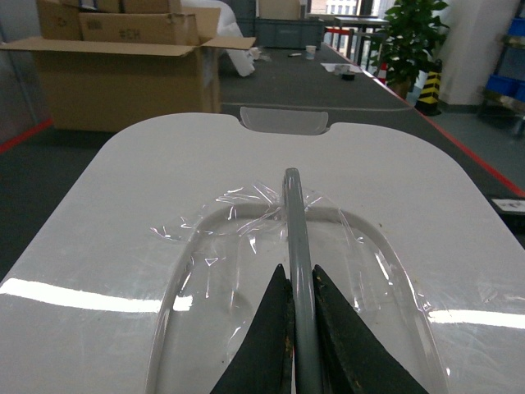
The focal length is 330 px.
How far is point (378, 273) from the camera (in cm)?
14.3
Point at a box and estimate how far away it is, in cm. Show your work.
Location: (174, 29)
Edge pixels: (81, 28), (196, 29)
Apparent size = √((196 - 81)² + (29 - 28)²) = 115 px
Actual size ≈ 30.8 cm
Depth = focal length × actual size / apparent size = 330 × 30.8 / 115 = 88.4 cm
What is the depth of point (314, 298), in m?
0.084
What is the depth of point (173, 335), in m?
0.118
